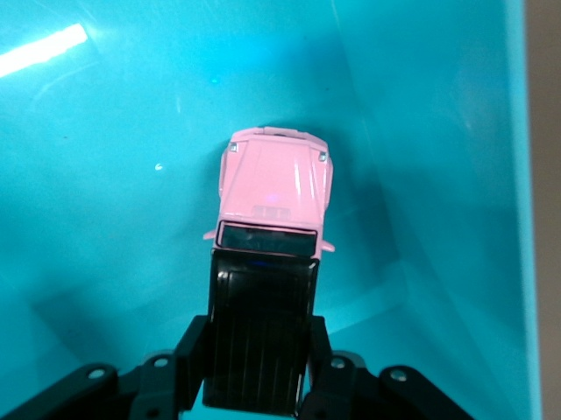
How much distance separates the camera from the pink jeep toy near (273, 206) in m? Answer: Roughly 0.146 m.
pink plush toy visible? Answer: No.
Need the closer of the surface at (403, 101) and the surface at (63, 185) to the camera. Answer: The surface at (403, 101).
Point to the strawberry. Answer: Not in this picture.
